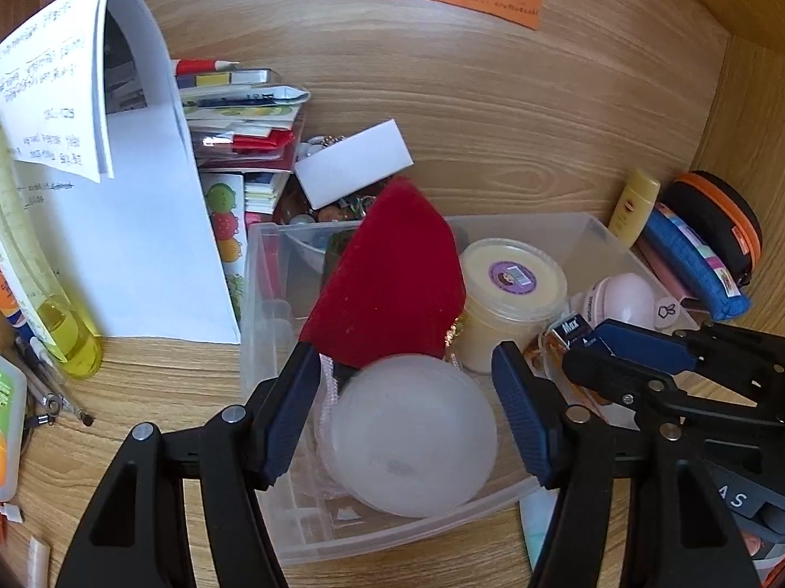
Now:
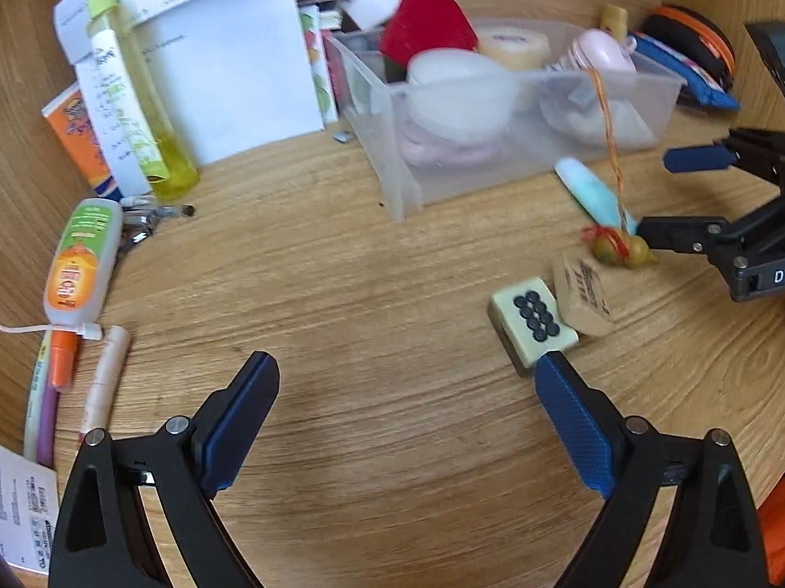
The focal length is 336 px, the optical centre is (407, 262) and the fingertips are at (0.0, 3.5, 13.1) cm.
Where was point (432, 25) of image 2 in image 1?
[392, 302]
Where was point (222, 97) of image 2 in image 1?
[121, 278]
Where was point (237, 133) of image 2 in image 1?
[141, 318]
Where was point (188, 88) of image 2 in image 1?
[82, 251]
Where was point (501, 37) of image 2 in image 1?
[501, 276]
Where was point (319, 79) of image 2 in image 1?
[237, 280]
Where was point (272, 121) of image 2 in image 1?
[180, 319]
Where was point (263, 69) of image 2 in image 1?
[164, 261]
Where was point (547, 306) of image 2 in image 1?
out of view
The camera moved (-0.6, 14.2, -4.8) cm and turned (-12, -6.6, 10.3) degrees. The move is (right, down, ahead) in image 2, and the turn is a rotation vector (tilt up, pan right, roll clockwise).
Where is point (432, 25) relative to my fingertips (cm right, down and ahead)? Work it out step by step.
Same point in image 1: (392, 302)
Lens distortion: too large to triangulate
Depth ≈ 18.7 cm
Right of the camera ≈ 1.7 cm
Down from the camera ≈ -16.2 cm
Offset = (right, down, depth) - fingertips = (1.7, -16.2, 18.7) - (0.0, 3.5, 13.1) = (1.7, -19.7, 5.6) cm
Between the fingers? no
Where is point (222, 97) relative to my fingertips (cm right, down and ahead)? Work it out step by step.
Same point in image 1: (121, 278)
Lens distortion: too large to triangulate
Depth ≈ 22.1 cm
Right of the camera ≈ -15.2 cm
Down from the camera ≈ -13.6 cm
Offset = (right, down, depth) - fingertips = (-15.2, -13.6, 22.1) - (0.0, 3.5, 13.1) = (-15.2, -17.1, 9.0) cm
Between the fingers? no
